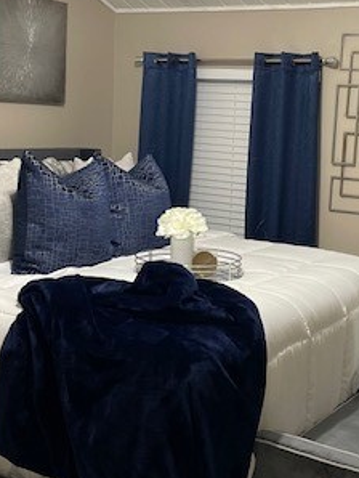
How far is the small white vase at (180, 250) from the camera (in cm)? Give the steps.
Edge pixels: (189, 235), (189, 269)
True span ≈ 14.1 cm
Apparent span = 269 - 235 = 34 px
Focal length ≈ 770 px
Distance = focal length · true span / apparent span = 770 · 14.1 / 34 = 319.3 cm
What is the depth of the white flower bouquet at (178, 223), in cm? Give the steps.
Edge pixels: (156, 227), (207, 225)
True span ≈ 20.9 cm
Apparent span = √((207 - 156)² + (227 - 225)²) = 51 px
Distance = focal length · true span / apparent span = 770 · 20.9 / 51 = 315.5 cm
